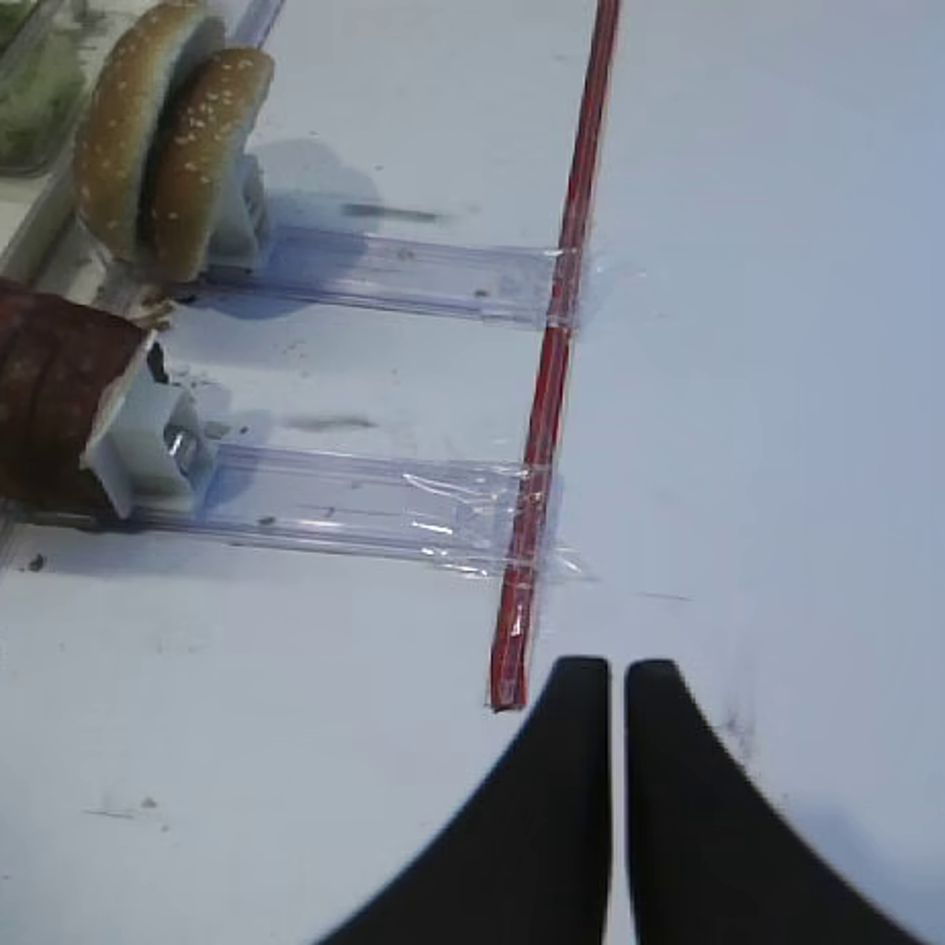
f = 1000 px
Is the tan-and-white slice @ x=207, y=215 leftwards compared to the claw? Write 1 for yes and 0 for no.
1
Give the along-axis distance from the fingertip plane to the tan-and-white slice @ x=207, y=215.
0.238 meters
